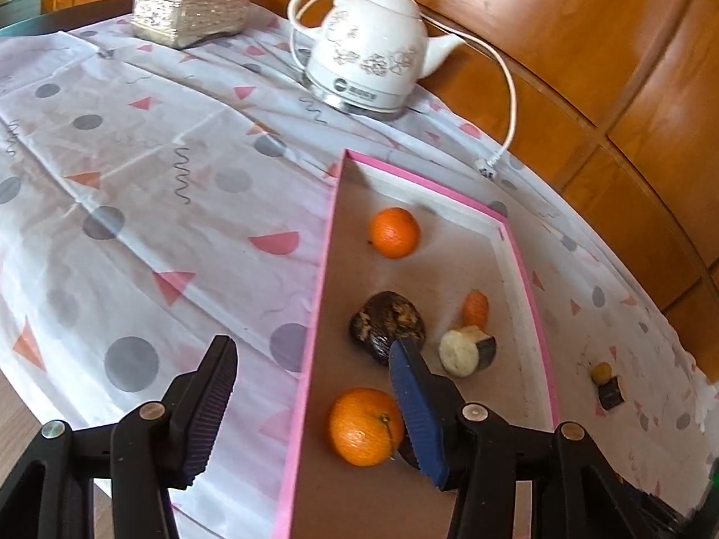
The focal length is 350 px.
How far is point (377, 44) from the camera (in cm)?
35.8
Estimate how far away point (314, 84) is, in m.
0.428
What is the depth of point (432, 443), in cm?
6.9
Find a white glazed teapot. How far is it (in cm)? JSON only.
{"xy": [372, 48], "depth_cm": 36.2}
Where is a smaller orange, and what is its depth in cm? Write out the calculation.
Location: (395, 231)
Edge pixels: (376, 214), (413, 251)
Size in pixels = sqrt((413 - 376)^2 + (251 - 214)^2) = 52 px
Physical size ≈ 3.9 cm
Distance = focal length * physical size / size in pixels = 350 * 3.9 / 52 = 26.2 cm
